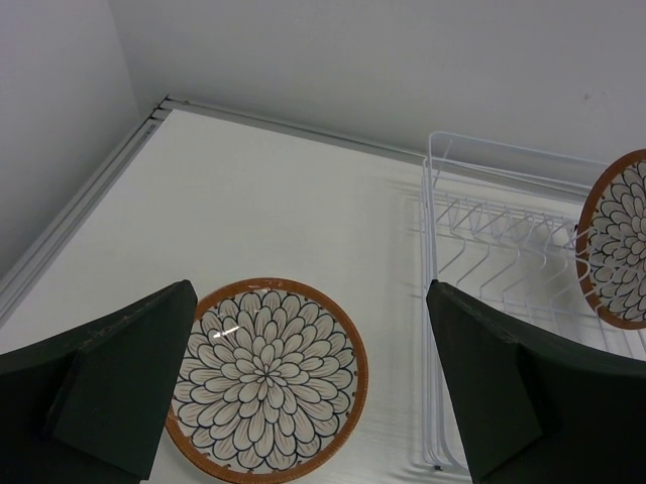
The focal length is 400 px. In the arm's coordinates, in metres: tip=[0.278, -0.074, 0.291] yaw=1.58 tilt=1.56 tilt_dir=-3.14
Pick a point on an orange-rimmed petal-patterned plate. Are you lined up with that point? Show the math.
Orange-rimmed petal-patterned plate: pixel (264, 375)
Where the gripper would land, going straight down: (270, 454)
Offset right in the image ≈ -0.011 m
Offset up in the image ≈ 0.074 m
Image right, in the arm's axes = (cos(yaw), sin(yaw)) = (cos(1.58), sin(1.58)) = (-0.009, 1.000)
Image up, in the arm's axes = (-sin(yaw), cos(yaw)) = (-1.000, -0.009)
Move = offset right * image right + offset up * image up = -0.011 * (-0.009, 1.000) + 0.074 * (-1.000, -0.009) = (-0.074, -0.012) m
Target = tip + move = (0.278, -0.074) + (-0.074, -0.012) = (0.204, -0.086) m
Length of the move = sqrt((-0.074)^2 + (-0.012)^2) = 0.075 m
Lined up (within 0.02 m)? 0.075 >= 0.02, so no
